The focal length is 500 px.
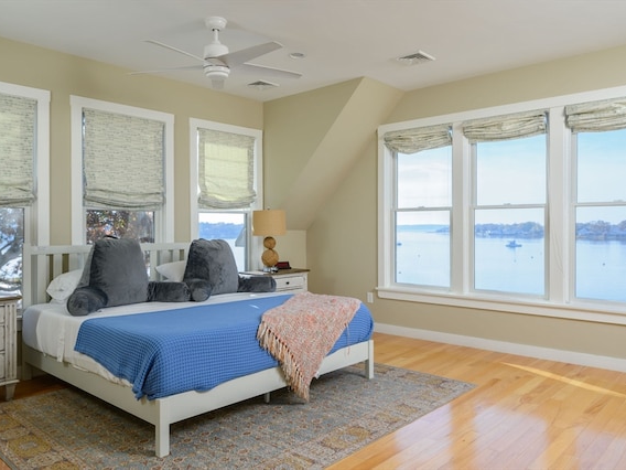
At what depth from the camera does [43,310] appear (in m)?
3.61

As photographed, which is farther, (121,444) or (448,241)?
(448,241)

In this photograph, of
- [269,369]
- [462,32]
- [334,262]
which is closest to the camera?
[269,369]

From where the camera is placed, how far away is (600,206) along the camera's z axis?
4.34 meters

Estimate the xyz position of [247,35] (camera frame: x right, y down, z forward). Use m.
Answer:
(-0.50, -1.52, 3.81)

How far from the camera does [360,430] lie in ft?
9.62

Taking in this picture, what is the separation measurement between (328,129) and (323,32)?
149cm

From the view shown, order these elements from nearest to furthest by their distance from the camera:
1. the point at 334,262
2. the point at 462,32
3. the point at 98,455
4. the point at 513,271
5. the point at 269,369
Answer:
the point at 98,455 → the point at 269,369 → the point at 462,32 → the point at 513,271 → the point at 334,262

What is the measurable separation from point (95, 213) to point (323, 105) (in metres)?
2.52

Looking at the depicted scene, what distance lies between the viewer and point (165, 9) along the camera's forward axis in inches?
133

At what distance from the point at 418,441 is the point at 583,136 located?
3.17 m

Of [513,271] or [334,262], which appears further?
[334,262]

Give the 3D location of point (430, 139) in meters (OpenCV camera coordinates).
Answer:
(1.23, -1.00, 5.28)

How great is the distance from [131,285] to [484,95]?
3717 mm

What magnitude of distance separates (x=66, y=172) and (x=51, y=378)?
169cm

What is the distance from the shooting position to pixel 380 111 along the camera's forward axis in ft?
18.2

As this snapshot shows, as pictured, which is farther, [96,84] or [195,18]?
[96,84]

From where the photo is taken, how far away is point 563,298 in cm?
449

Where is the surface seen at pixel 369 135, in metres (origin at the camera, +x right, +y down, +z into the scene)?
(0.65, -1.14, 5.70)

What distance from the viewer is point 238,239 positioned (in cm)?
584

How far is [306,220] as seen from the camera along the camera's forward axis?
20.6 ft

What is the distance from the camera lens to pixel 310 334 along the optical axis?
3330mm

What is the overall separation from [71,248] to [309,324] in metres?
2.17
